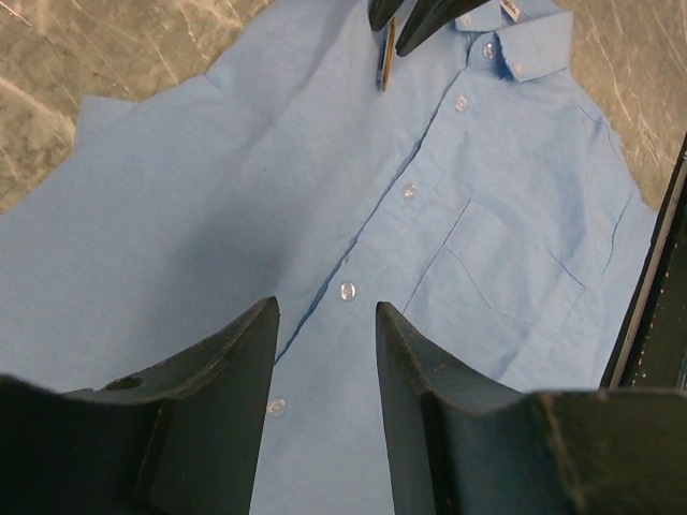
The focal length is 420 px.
Prompt: Tell me whether the garment at [466, 195] sits left of the fingers.
Response: no

Prompt: Tell me the along-axis distance from the gripper's tips to the garment at [466, 195]. (Unit: inches)
Response: 6.4 inches

Prompt: Checking: how far is the white button at [347, 290] from my camera right now in inches?
Response: 11.1 inches

Prompt: Estimate the left/right move needed to align the gripper with the white button at [347, 290]. (Unit: inches)
Response: 0.3 inches right

